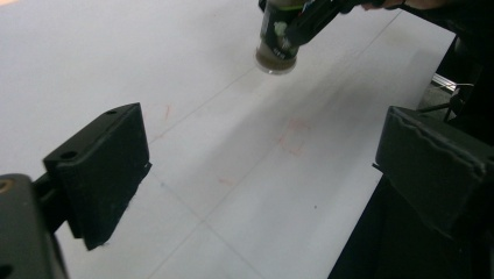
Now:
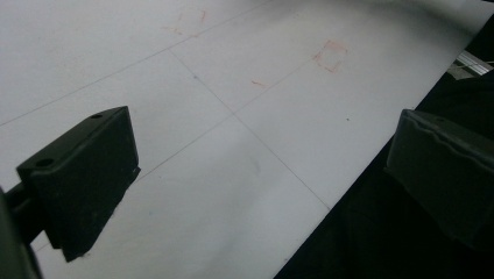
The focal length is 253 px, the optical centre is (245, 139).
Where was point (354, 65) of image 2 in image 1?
[317, 143]
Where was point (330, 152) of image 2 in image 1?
[300, 249]
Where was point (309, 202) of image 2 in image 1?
out of view
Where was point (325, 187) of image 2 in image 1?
out of view
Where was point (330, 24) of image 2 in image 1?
[291, 101]
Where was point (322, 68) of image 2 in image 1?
[286, 151]
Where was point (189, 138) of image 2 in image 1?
[159, 259]
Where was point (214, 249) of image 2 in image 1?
out of view
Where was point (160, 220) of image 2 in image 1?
out of view
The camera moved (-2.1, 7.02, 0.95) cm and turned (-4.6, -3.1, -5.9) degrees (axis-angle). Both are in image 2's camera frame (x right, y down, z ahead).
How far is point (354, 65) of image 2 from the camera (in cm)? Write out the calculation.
Same point in image 1: (317, 143)
Lens distortion: small
With the camera's turn undone = (317, 143) rotated by (4.6, 3.1, 5.9) degrees = (332, 131)
Parallax in y = 131 − 65 = 66 px
Pixels from centre = 131 − 139 = -8 px
Depth = (focal length × move down − pixels from centre × move ahead) ÷ parallax = (253 × 7.02 − (-8) × 0.95) ÷ 66 = (1776.06 − (-7.6)) ÷ 66 = 1783.66 ÷ 66 = 27.0 cm
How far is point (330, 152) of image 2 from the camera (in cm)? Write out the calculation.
Same point in image 1: (300, 249)
Lens distortion: small
With the camera's turn undone = (300, 249) rotated by (4.6, 3.1, 5.9) degrees = (302, 232)
Parallax in y = 232 − 152 = 80 px
Pixels from centre = 232 − 139 = 93 px
Depth = (focal length × move down − pixels from centre × move ahead) ÷ parallax = (253 × 7.02 − 93 × 0.95) ÷ 80 = (1776.06 − 88.35) ÷ 80 = 1687.71 ÷ 80 = 21.1 cm
